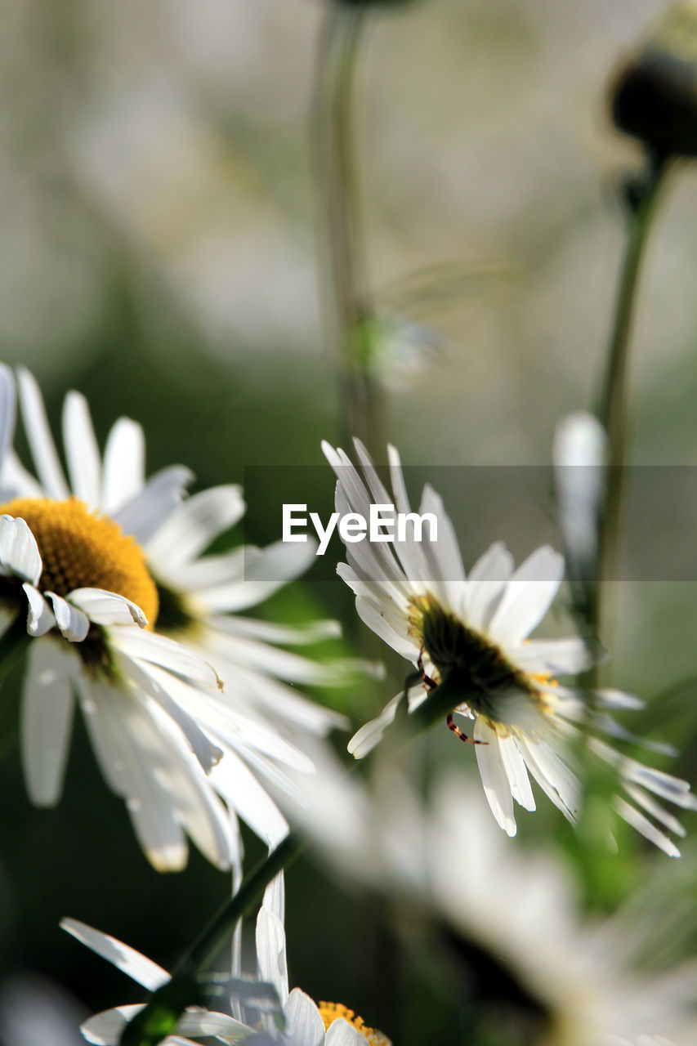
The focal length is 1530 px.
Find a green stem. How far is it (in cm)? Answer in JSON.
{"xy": [618, 382], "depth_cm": 17.3}
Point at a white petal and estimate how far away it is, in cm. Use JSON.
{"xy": [134, 770], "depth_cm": 14.2}
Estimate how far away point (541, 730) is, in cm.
12.6
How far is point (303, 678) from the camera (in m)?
0.154
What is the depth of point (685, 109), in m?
0.178
